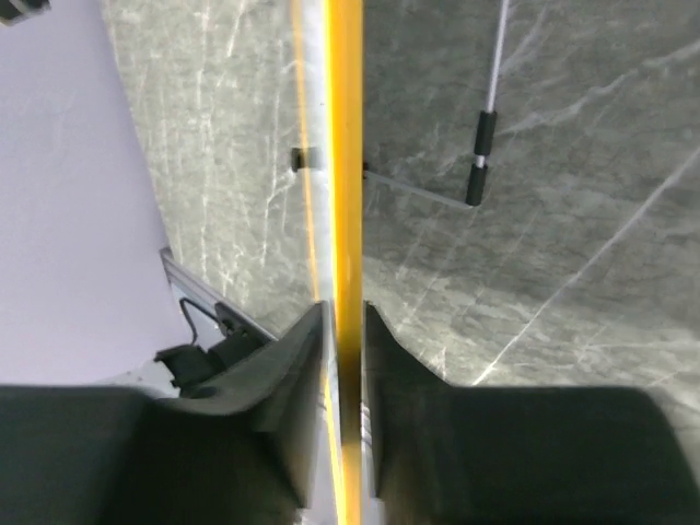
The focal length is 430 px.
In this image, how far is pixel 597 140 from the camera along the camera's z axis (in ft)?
0.734

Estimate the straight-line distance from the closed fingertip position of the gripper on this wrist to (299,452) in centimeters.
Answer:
7.0

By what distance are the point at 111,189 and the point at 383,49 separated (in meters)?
0.598

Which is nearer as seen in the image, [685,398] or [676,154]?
[676,154]

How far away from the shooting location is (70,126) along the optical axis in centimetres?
63.4

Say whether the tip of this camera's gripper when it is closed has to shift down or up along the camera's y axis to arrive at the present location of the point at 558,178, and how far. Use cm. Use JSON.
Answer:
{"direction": "up", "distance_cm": 6.6}

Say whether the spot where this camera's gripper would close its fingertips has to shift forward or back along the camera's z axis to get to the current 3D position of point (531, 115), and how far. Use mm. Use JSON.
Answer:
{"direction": "forward", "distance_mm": 94}

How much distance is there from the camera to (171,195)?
67.2 cm

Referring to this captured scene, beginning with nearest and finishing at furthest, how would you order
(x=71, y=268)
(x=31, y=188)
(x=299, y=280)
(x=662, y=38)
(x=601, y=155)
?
(x=662, y=38) → (x=601, y=155) → (x=299, y=280) → (x=31, y=188) → (x=71, y=268)

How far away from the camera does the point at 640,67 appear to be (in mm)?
199

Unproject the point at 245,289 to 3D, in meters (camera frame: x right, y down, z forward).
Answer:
(-0.163, 0.042, 0.619)

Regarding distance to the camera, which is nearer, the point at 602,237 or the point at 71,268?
the point at 602,237

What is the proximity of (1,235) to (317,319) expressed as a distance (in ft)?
2.372

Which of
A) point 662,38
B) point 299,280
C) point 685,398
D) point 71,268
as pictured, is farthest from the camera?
point 71,268

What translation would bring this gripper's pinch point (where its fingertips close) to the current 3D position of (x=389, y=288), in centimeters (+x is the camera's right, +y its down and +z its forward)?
(3.3, 0.7, 24.3)

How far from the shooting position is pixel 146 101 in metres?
0.597

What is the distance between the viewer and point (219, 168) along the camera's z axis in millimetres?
527

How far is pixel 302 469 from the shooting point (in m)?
0.086

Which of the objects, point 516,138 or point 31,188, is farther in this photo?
point 31,188

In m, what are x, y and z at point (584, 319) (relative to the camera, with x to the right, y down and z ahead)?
(0.143, 0.038, 0.270)

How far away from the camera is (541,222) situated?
0.867ft

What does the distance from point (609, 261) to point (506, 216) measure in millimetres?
66

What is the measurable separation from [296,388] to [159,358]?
55.6cm

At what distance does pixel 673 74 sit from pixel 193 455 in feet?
0.793

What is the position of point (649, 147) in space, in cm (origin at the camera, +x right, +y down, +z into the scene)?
(14.3, -5.6, 20.9)

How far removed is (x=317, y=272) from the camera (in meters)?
0.462

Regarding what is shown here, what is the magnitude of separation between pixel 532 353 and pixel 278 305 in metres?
0.345
